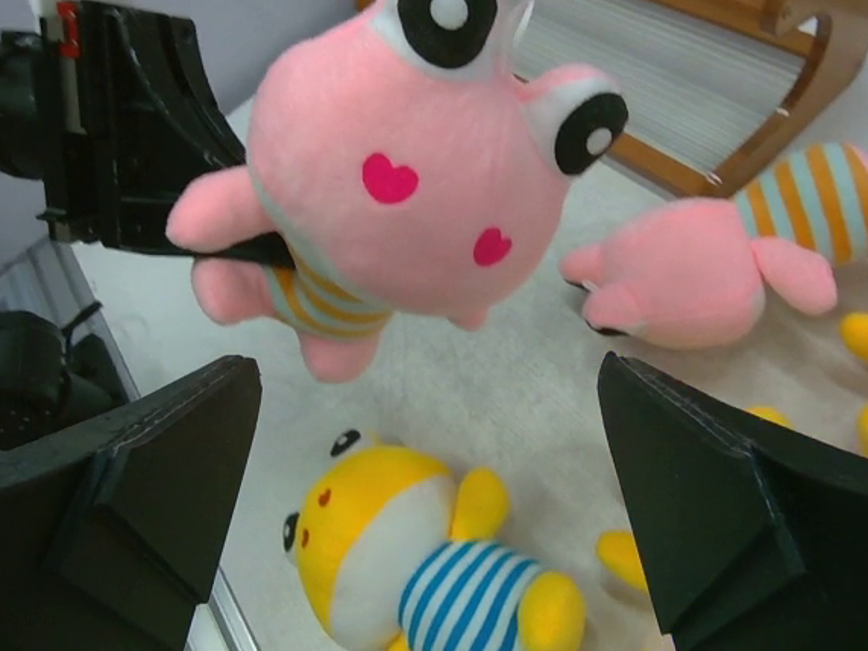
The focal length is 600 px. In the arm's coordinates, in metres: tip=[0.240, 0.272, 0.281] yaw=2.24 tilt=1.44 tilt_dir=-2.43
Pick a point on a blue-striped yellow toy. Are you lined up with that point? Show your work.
Blue-striped yellow toy: at (404, 568)
Going straight down, the gripper lands at: (564, 542)
Error right in the image ≈ -0.080 m
Error up in the image ≈ -0.020 m
Image right, in the arm's axes = (cos(yaw), sin(yaw)) = (cos(2.24), sin(2.24)) = (-0.620, 0.784)
Image up, in the arm's axes = (-sin(yaw), cos(yaw)) = (-0.784, -0.620)
Move = error right × image right + error up × image up = -0.080 × (-0.620, 0.784) + (-0.020) × (-0.784, -0.620) = (0.065, -0.050) m
Goal = tip + move = (0.240, 0.272) + (0.065, -0.050) = (0.305, 0.222) m
Distance to move = √(0.065² + (-0.050)²) = 0.082 m
Lined up (within 0.02 m)? 0.082 ≥ 0.02, so no
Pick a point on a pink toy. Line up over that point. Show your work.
Pink toy: at (410, 172)
Going straight down, the gripper lands at: (564, 542)
Error right in the image ≈ 0.000 m
Error up in the image ≈ 0.056 m
Image right, in the arm's axes = (cos(yaw), sin(yaw)) = (cos(2.24), sin(2.24)) = (-0.620, 0.784)
Image up, in the arm's axes = (-sin(yaw), cos(yaw)) = (-0.784, -0.620)
Move = error right × image right + error up × image up = 0.000 × (-0.620, 0.784) + 0.056 × (-0.784, -0.620) = (-0.044, -0.035) m
Goal = tip + move = (0.240, 0.272) + (-0.044, -0.035) = (0.196, 0.237) m
Distance to move = √((-0.044)² + (-0.035)²) = 0.056 m
Lined up to begin with (within 0.02 m)? 0.056 ≥ 0.02, so no
